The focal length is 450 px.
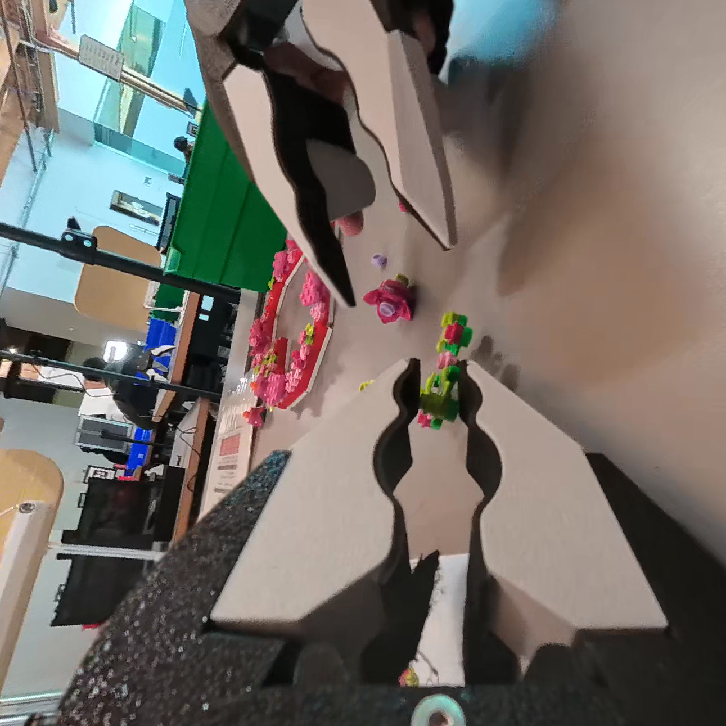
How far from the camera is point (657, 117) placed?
0.391ft

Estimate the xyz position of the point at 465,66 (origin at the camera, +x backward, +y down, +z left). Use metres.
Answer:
(-0.236, -0.145, -0.054)

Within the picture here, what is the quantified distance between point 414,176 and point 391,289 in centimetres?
6.8

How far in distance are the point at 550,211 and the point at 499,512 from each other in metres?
0.113

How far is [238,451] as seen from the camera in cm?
49.4

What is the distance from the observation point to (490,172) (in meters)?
0.189

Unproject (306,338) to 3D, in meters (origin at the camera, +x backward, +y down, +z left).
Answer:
(-0.316, -0.014, 0.034)

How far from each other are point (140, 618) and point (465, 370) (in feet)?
0.296

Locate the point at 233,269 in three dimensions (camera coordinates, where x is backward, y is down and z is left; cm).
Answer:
(-53.3, -9.7, 13.2)

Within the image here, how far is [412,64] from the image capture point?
0.154m

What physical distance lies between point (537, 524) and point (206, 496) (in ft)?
1.991

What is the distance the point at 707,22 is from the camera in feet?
0.369

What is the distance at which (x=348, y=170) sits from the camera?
9.03 inches

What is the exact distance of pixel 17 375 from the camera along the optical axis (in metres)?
4.881

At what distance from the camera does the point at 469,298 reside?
17.9 centimetres

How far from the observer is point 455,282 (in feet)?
0.629
